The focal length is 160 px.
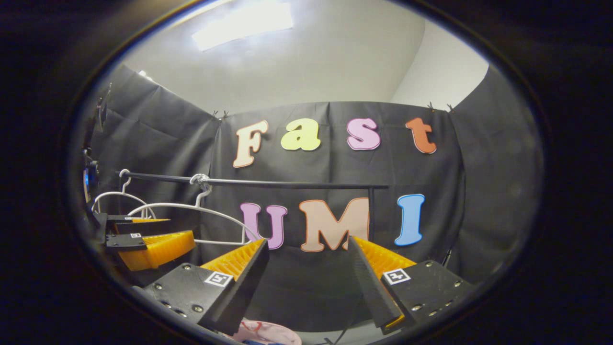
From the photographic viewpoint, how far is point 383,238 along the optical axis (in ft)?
1.956

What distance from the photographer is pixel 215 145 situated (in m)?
1.023

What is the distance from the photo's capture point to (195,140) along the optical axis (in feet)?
2.766

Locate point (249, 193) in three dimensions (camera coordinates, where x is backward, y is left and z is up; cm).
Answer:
(-84.2, 34.0, -11.6)

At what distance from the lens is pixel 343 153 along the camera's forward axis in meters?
0.783

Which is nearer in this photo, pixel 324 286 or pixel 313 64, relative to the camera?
pixel 324 286

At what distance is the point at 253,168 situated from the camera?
0.872m

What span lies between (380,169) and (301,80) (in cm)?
149.9

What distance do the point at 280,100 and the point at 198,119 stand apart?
0.945 meters

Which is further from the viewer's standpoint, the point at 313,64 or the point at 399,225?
the point at 313,64

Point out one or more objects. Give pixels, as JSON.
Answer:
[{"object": "hamper", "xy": [265, 333]}]

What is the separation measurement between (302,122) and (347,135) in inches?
11.47

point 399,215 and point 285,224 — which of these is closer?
point 399,215

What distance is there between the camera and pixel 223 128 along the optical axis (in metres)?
1.084

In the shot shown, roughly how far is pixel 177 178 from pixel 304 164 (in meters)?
0.608

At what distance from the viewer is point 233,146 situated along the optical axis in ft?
3.198

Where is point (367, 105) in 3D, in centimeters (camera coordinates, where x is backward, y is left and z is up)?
(-85.9, -39.7, 53.3)

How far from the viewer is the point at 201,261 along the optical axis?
2.311 feet
